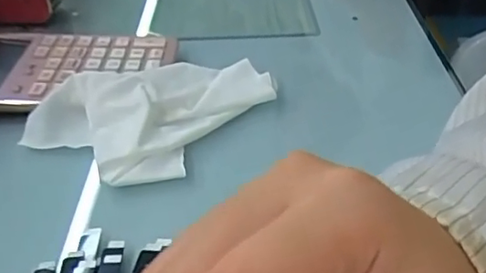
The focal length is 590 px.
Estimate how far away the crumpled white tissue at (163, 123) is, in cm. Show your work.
Edge pixels: (26, 124), (275, 98)
Real size ≈ 16.4 cm
Size in the image = √((275 − 26)² + (124 − 98)²) = 250 px
Depth = focal length × real size / size in the image = 590 × 16.4 / 250 = 38.7 cm
